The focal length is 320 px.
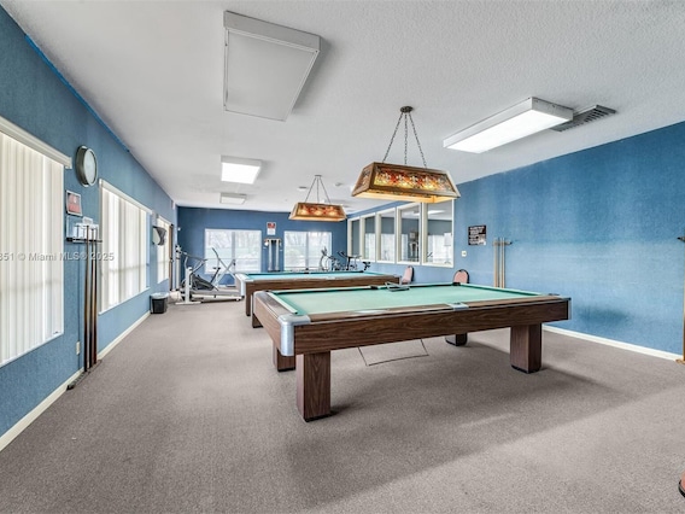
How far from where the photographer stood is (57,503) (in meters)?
1.57

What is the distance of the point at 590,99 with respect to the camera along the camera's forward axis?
3.05m

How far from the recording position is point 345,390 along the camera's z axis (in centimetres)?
289

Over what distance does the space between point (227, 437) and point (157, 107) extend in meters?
3.18

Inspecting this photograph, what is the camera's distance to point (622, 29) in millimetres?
2103

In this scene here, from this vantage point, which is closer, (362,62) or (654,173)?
(362,62)

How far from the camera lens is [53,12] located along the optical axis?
2.03m

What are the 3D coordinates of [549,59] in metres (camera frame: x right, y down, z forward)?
(1.56, -1.49, 2.43)

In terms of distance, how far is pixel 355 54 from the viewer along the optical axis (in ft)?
7.81

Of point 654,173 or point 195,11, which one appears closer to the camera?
point 195,11

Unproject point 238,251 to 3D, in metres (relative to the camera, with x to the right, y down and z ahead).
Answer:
(-3.79, -0.20, 11.83)

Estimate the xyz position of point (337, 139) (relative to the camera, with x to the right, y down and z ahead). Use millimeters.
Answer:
(-69, -1517, 4180)

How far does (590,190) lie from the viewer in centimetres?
450

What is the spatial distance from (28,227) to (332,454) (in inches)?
105

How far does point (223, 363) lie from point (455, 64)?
3.62m

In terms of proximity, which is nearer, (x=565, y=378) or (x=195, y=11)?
(x=195, y=11)

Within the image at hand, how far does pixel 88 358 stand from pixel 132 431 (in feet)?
5.09

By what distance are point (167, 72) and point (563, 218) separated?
210 inches

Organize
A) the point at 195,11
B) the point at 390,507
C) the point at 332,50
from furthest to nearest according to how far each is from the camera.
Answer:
the point at 332,50
the point at 195,11
the point at 390,507

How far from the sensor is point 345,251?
12.9m

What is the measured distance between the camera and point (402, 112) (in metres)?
3.36

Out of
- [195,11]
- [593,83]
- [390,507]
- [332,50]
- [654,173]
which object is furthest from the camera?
[654,173]

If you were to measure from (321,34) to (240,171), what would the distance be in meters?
3.72
